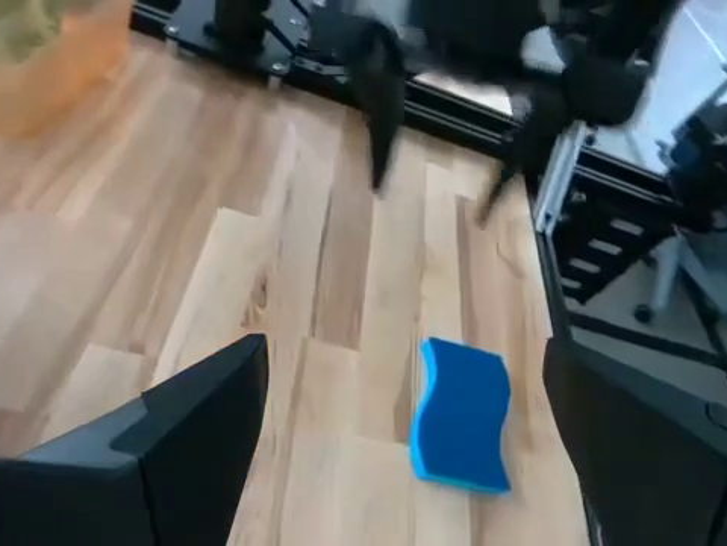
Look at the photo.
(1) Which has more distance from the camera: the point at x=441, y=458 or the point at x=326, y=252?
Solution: the point at x=326, y=252
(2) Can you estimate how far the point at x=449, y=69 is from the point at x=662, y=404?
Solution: roughly 9.4 in
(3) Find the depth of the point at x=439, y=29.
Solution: roughly 8.9 in
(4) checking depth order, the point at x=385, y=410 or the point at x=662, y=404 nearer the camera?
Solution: the point at x=662, y=404
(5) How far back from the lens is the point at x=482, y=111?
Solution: roughly 23.9 in
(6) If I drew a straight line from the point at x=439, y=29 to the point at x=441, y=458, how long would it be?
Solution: roughly 10.2 in
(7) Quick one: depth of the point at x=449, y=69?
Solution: roughly 10.7 in
